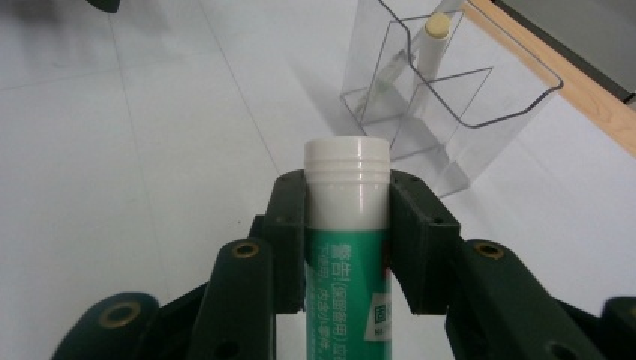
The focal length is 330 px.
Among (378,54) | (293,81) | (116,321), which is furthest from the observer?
(293,81)

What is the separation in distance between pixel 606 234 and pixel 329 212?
26.5 centimetres

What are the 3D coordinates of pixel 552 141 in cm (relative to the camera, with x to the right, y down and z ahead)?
(21.2, -3.4, 29.2)

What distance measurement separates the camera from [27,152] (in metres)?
0.235

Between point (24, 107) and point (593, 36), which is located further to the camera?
point (593, 36)

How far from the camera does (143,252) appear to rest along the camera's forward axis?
0.203 meters

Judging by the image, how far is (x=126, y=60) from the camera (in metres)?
0.297

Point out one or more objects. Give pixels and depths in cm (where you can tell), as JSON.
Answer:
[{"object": "white cap", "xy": [345, 225], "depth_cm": 8.7}, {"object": "clear plastic organizer", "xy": [452, 98]}]

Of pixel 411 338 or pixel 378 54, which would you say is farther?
pixel 378 54

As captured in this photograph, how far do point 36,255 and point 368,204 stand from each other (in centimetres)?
21.6

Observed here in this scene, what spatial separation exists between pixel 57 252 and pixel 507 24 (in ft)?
1.780

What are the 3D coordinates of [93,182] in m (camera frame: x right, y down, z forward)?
(-0.157, 0.002, 0.227)

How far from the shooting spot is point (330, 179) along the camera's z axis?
90mm

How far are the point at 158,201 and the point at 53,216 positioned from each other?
0.064m

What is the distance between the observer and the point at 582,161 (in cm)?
28.1

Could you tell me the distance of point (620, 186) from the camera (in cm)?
26.9

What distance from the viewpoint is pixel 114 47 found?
0.306 meters

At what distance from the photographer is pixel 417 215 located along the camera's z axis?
0.077 meters
